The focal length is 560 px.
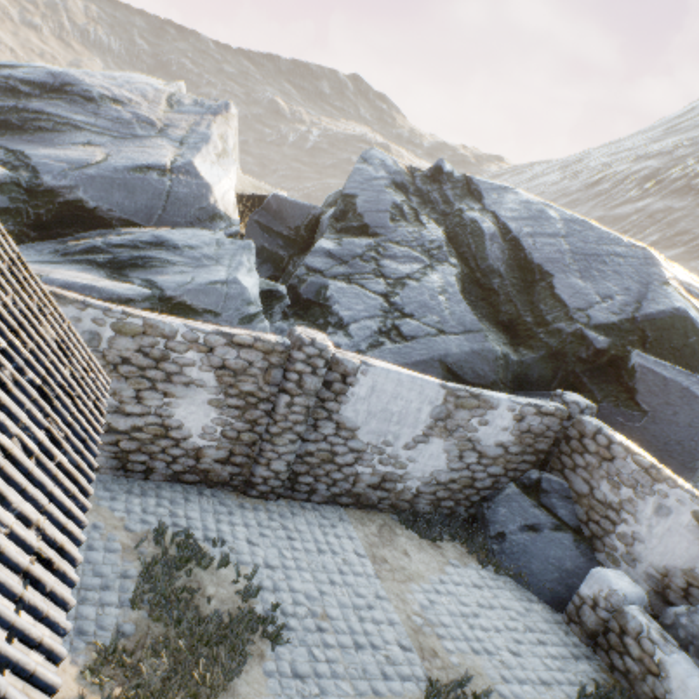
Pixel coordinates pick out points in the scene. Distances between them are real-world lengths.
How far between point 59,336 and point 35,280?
622mm

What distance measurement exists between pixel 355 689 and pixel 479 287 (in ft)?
39.1

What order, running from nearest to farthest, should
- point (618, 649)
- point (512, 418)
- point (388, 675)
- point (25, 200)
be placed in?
point (388, 675)
point (618, 649)
point (512, 418)
point (25, 200)

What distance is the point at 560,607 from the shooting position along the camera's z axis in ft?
33.6

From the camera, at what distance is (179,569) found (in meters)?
7.52

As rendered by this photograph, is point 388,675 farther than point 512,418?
No

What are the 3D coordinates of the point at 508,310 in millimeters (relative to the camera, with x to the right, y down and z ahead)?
(4192, -960, 15843)

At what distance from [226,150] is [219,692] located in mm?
18259

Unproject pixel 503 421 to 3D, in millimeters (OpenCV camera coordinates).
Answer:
(2997, 1499, 11427)

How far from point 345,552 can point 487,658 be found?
8.98ft

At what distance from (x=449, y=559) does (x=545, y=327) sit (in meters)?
6.96

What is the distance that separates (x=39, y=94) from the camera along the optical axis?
19.1m

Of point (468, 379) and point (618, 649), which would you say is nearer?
point (618, 649)

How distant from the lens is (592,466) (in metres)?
11.2

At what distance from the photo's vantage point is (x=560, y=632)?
965 cm

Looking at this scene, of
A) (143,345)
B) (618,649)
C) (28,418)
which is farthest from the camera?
(618,649)

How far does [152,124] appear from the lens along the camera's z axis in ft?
63.3

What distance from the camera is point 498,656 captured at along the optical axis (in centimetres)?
844

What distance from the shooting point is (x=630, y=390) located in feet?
44.5

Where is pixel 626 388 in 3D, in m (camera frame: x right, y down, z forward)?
(6.31, 1.00, 13.66)

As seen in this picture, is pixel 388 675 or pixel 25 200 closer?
pixel 388 675

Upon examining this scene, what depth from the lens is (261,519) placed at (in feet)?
31.3

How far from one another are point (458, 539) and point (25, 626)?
32.7ft
